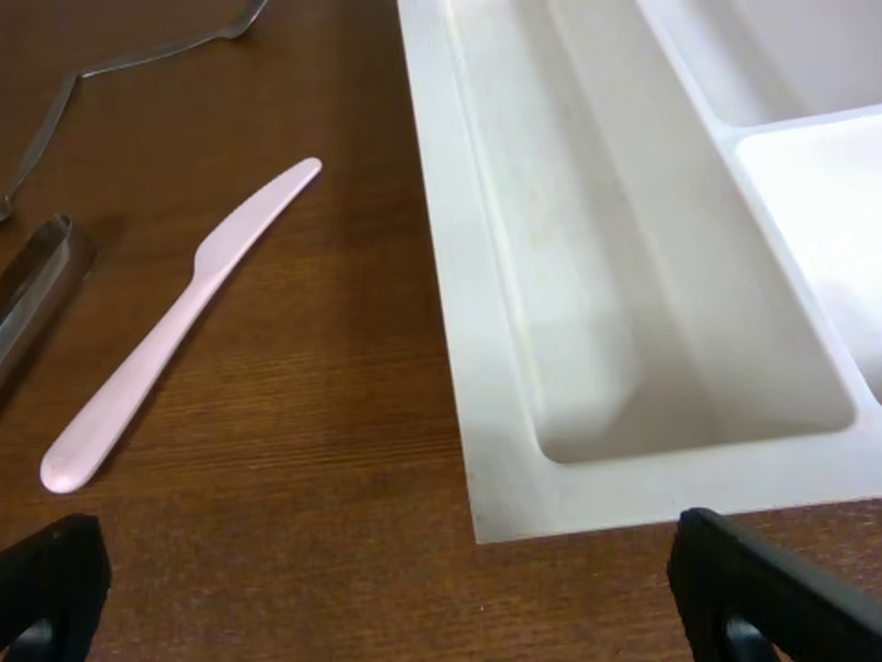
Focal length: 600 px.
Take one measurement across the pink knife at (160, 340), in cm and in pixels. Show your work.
Real size ≈ 16.4 cm
Edge pixels: (50, 489), (287, 171)
Size in pixels = √((287 − 50)² + (489 − 171)²) = 397 px
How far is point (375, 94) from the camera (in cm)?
30.1
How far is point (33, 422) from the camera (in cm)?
23.1
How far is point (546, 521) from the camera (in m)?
0.144
